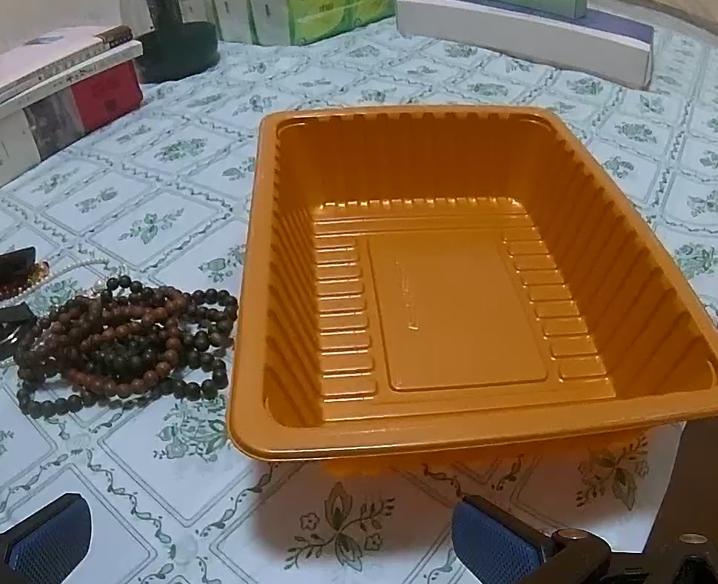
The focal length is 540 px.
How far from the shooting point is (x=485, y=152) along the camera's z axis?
14.79 inches

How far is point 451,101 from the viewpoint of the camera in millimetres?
540

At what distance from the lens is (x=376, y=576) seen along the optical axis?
19.4 cm

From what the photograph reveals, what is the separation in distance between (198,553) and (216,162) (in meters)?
0.346

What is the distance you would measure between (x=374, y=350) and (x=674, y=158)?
384 mm

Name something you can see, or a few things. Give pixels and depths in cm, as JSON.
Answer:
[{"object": "orange tray", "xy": [274, 270], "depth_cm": 24.7}]

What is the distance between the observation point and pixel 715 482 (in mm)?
756

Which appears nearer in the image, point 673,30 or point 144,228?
point 144,228

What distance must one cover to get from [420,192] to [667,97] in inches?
16.68

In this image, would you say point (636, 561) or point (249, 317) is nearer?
point (636, 561)

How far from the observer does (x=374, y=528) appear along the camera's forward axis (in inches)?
8.31

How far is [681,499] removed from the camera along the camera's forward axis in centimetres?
73.7

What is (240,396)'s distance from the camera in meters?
0.187

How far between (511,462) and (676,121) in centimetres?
48.9

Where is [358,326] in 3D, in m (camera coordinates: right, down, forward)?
(0.000, 0.018, 0.296)

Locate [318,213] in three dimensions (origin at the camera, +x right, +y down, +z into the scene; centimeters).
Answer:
(-2.7, -5.4, 37.7)

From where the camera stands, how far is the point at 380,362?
0.278m

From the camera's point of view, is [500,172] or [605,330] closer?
[605,330]
